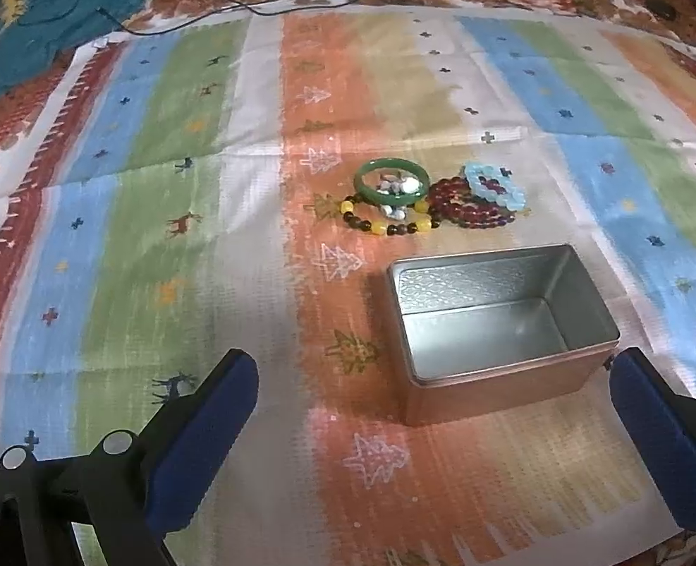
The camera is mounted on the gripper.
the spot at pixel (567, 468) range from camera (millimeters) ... 244
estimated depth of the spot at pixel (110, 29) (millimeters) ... 647
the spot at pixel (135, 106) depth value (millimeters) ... 503
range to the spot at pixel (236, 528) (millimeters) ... 231
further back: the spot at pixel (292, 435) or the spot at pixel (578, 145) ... spot at pixel (578, 145)
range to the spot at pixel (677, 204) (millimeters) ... 401
